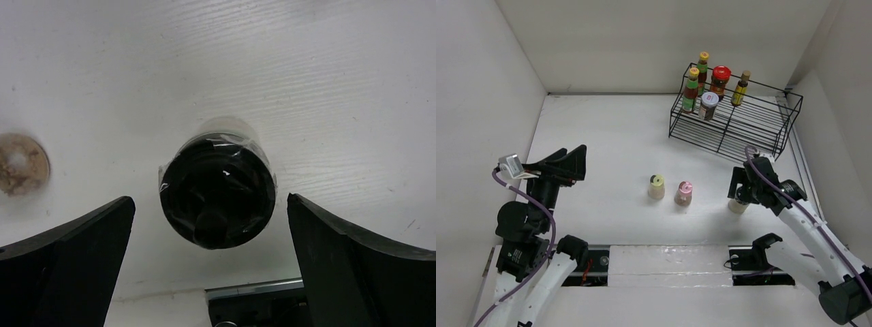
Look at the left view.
1. Determine how far the end effector tips are from the dark-topped shaker at (x=218, y=191). No need to be exact.
0.02 metres.
